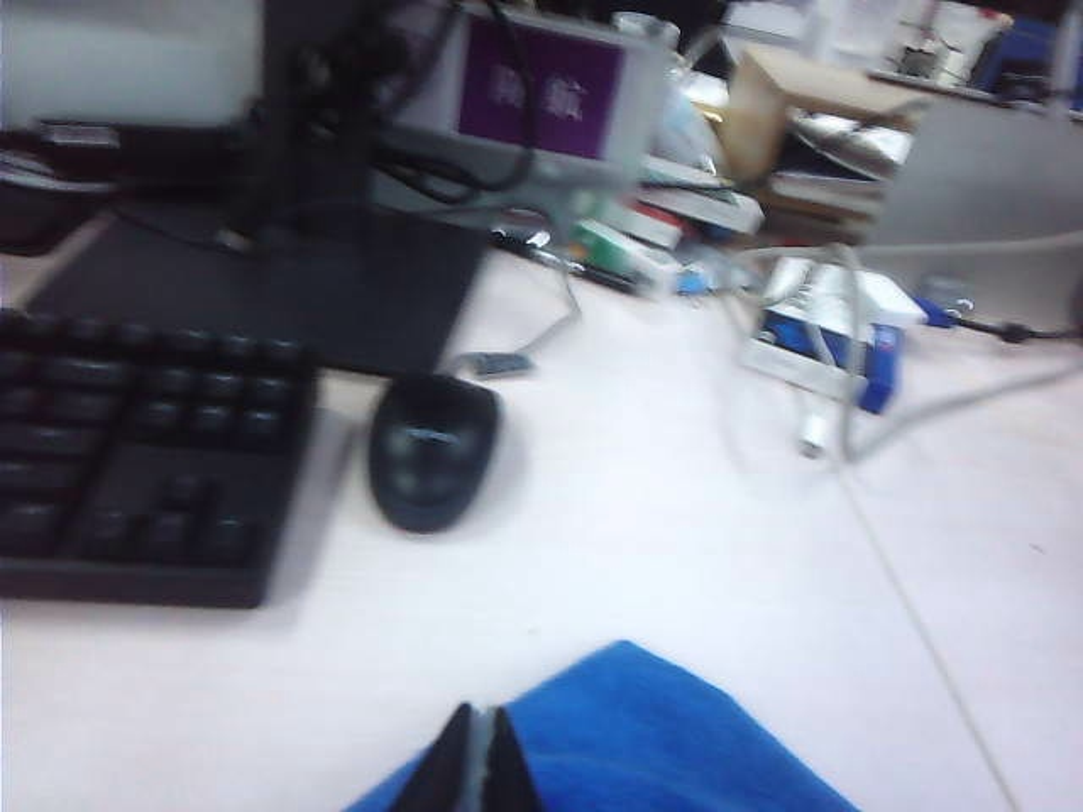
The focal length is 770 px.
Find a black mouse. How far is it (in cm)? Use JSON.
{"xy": [432, 449], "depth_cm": 33.7}
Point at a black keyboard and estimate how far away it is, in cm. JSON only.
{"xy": [144, 474], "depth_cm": 30.0}
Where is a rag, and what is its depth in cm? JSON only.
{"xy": [643, 745], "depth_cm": 23.9}
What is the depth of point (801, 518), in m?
0.40
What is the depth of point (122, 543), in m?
0.27
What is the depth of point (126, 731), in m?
0.25
